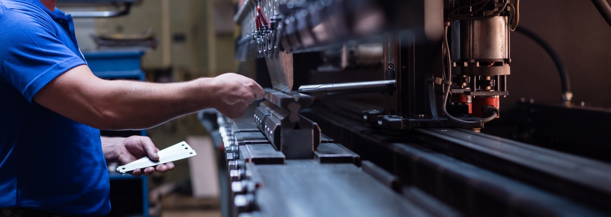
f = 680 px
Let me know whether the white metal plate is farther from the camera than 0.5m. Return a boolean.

True

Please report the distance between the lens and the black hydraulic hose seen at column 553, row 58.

Roughly 1.89m.

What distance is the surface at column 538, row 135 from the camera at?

Roughly 1.86m.

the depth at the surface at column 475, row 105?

Roughly 1.31m.

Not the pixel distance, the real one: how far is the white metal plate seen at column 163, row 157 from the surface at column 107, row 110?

Roughly 0.20m.

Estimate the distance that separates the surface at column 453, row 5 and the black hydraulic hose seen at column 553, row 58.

Roughly 0.80m.

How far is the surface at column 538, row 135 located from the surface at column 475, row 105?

Roughly 0.64m.

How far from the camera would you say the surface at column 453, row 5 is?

Roughly 1.21m.

